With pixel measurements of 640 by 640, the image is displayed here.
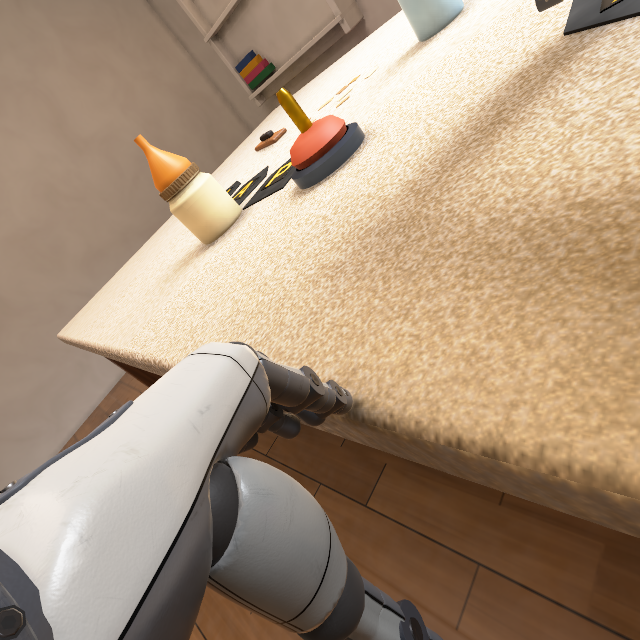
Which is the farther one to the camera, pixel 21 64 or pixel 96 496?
pixel 21 64

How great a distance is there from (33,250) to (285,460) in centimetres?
266.1

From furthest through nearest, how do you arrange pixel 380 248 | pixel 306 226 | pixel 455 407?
1. pixel 306 226
2. pixel 380 248
3. pixel 455 407

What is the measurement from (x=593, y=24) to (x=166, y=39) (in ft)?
13.499

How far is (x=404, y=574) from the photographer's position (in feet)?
2.853

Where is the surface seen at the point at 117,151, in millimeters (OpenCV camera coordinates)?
(-1613, -1342, 3252)

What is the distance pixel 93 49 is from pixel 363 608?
412.7cm

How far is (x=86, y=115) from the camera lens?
312.0 centimetres

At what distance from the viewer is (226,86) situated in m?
3.688

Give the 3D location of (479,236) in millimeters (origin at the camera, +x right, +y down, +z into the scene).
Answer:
(98, -51, 251)

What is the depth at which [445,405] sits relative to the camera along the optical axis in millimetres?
183

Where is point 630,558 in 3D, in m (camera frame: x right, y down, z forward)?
(0.503, 0.387, 0.662)

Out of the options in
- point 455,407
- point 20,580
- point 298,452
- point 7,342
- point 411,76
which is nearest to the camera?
point 20,580

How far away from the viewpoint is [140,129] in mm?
3359

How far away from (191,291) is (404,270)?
42.2 centimetres

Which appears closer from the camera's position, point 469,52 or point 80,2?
point 469,52

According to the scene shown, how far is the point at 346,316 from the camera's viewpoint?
0.287 m

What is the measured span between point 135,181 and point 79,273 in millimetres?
875

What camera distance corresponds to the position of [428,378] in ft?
0.656

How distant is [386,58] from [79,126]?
307.7cm

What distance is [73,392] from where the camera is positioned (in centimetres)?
306.1

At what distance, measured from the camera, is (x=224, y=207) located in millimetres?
732

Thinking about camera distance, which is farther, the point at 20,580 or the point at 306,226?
the point at 306,226
